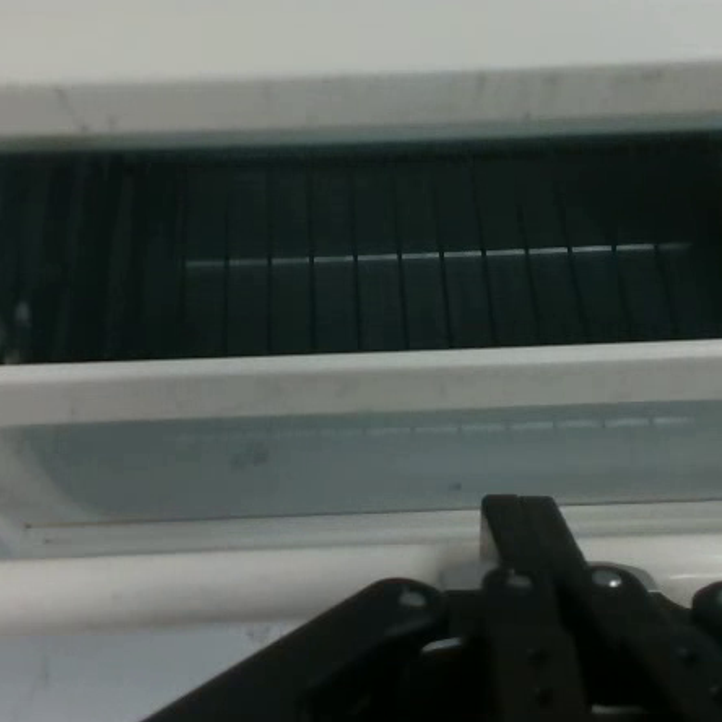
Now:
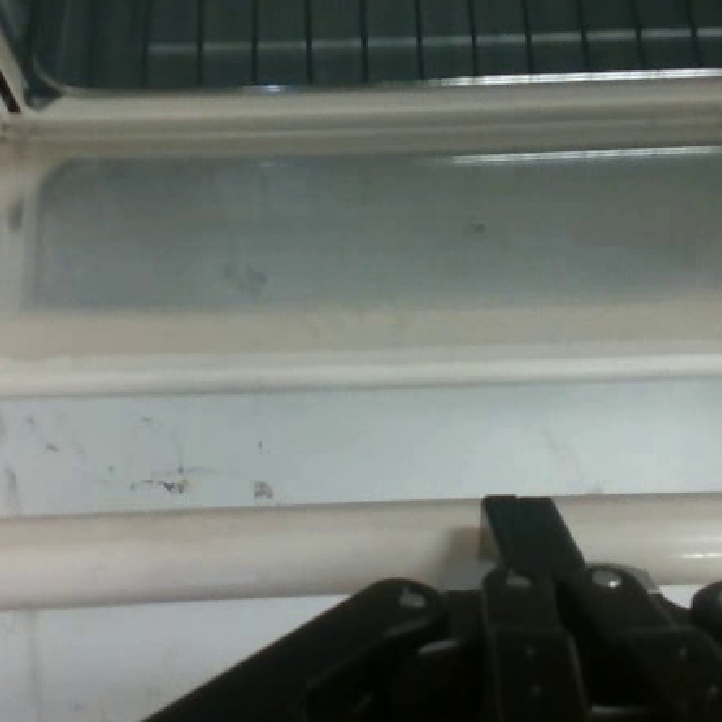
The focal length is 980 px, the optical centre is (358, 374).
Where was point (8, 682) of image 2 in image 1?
out of view
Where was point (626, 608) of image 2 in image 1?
on the gripper
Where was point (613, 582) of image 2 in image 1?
on the gripper
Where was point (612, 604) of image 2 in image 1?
on the gripper
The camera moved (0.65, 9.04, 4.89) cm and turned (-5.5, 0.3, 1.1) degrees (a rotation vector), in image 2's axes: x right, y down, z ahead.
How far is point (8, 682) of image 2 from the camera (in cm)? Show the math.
Match in image 1: out of view, so can't triangulate
Estimated depth ≈ 34.6 cm
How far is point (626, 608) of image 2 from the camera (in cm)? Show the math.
Match in image 1: it moves with the camera, so can't triangulate
Estimated depth ≈ 13.0 cm
